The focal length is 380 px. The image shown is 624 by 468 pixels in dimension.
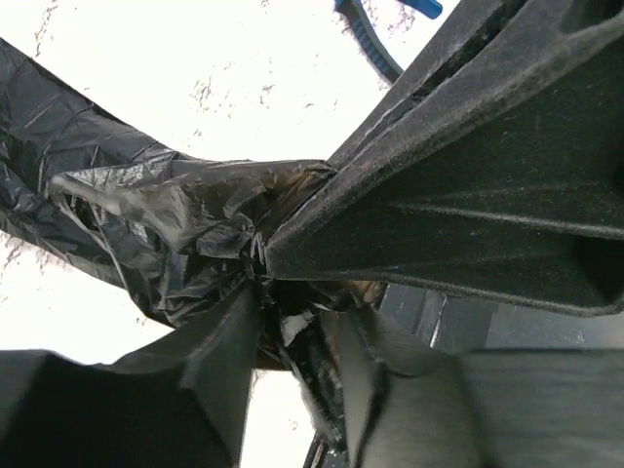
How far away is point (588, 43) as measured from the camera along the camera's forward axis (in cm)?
4.9

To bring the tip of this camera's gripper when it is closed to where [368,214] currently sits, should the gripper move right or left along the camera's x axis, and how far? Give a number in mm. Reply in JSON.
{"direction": "right", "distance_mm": 18}

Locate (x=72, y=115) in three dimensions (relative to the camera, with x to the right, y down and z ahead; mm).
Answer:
(-176, -90, 275)

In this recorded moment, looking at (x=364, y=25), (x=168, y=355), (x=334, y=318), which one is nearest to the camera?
(x=168, y=355)

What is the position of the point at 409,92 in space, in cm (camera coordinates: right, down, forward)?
(1.9, -2.9, 7.6)

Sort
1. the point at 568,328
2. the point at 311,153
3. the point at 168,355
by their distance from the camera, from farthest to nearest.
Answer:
the point at 568,328 > the point at 311,153 > the point at 168,355

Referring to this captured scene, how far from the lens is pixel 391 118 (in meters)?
0.078

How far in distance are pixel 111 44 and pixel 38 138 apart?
9.6cm

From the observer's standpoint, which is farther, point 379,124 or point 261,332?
point 261,332

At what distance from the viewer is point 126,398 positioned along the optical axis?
4.6 cm

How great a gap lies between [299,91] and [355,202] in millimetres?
299

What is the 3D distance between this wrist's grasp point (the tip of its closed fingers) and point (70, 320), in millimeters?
197

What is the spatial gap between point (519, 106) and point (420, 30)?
0.419 metres

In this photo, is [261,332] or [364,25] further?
[364,25]

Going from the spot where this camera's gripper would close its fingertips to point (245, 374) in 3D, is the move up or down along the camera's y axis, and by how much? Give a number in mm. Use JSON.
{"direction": "down", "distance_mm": 23}

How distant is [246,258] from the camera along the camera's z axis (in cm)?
12.5

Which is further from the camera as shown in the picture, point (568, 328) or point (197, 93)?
point (568, 328)

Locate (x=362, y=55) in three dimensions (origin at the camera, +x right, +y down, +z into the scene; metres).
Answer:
(0.047, -0.185, 0.383)

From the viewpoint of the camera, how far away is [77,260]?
253 millimetres

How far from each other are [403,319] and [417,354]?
28.5 cm

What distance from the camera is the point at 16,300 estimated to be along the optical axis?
248mm

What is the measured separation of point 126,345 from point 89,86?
0.195m

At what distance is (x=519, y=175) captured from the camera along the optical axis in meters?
0.075

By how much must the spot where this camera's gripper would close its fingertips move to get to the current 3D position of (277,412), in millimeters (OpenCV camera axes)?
(-23, 117, 148)

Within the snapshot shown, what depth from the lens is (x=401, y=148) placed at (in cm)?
7.0

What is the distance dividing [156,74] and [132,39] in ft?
0.109

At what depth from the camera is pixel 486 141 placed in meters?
0.069
